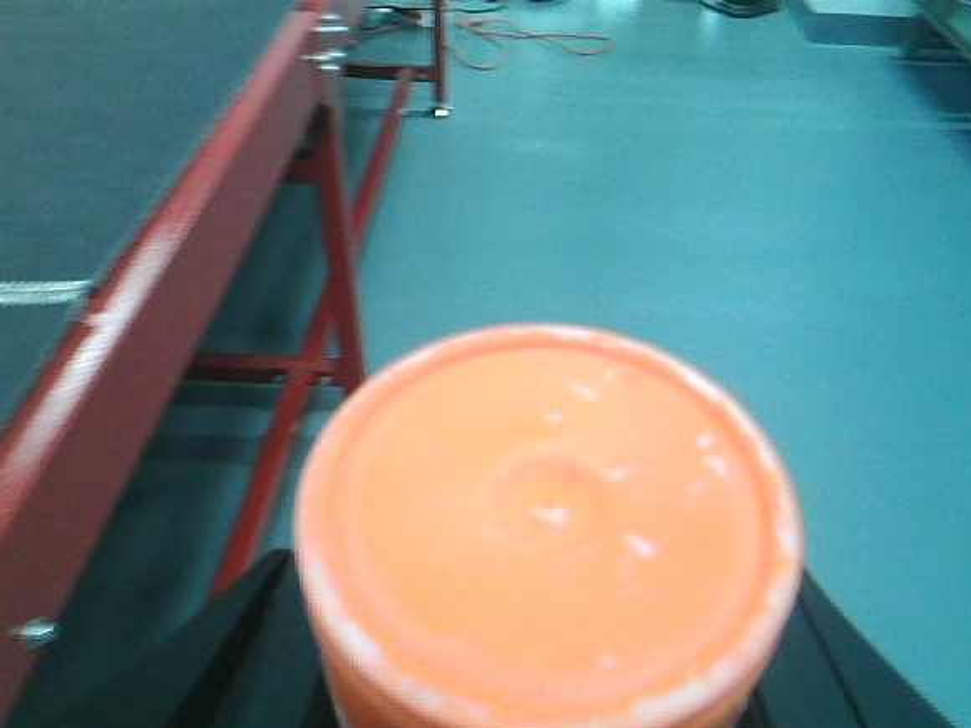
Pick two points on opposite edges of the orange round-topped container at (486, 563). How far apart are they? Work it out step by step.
Actual size ≈ 5.3 cm
Edges: (298, 563), (801, 563)
Size in the image = 801 - 298 = 503 px
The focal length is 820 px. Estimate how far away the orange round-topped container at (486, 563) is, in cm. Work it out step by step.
Depth = focal length * actual size / size in the image = 820 * 5.3 / 503 = 8.6 cm
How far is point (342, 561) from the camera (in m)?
0.09
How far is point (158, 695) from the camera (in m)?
0.09
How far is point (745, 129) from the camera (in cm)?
252.1
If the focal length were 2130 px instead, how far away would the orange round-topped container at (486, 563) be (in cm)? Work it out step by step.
Depth = focal length * actual size / size in the image = 2130 * 5.3 / 503 = 22.4 cm
